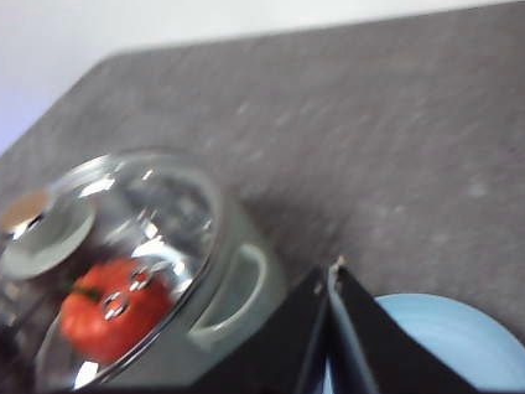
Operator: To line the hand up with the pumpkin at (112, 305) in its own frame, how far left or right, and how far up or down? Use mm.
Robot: It's 158 mm left and 165 mm down.
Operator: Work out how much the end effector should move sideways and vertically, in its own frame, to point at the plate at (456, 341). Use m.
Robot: The gripper should go 0.093 m right and 0.189 m down.
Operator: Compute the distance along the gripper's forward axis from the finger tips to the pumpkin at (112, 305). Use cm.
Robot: Looks like 23.0 cm.
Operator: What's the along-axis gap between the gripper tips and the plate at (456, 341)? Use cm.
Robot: About 22.0 cm, forward only.
